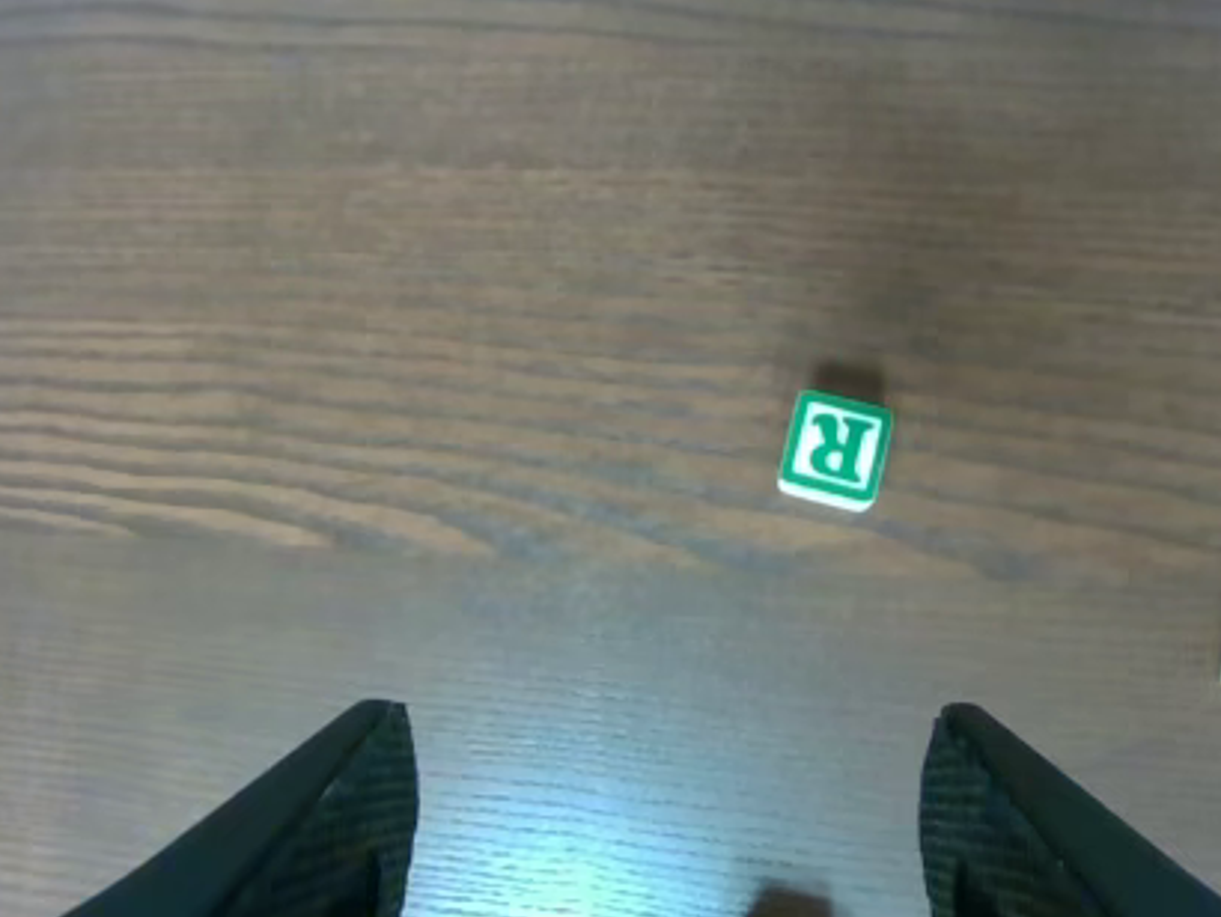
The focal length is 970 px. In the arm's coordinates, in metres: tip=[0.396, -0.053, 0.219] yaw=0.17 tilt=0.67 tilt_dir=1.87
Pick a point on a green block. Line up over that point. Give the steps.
Green block: at (841, 427)
Going straight down, the gripper lands at: (727, 654)
Offset right in the picture ≈ 0.036 m
Offset up in the picture ≈ 0.069 m
Picture right, in the arm's axes = (cos(yaw), sin(yaw)) = (cos(0.17), sin(0.17)) = (0.986, 0.169)
Picture up, in the arm's axes = (-sin(yaw), cos(yaw)) = (-0.169, 0.986)
Move = offset right · picture right + offset up · picture up = 0.036 · (0.986, 0.169) + 0.069 · (-0.169, 0.986) = (0.024, 0.074) m
Target = tip + move = (0.396, -0.053) + (0.024, 0.074) = (0.420, 0.021) m
Distance to move = √(0.024² + 0.074²) = 0.078 m
Already lined up (within 0.02 m)? 0.078 ≥ 0.02, so no
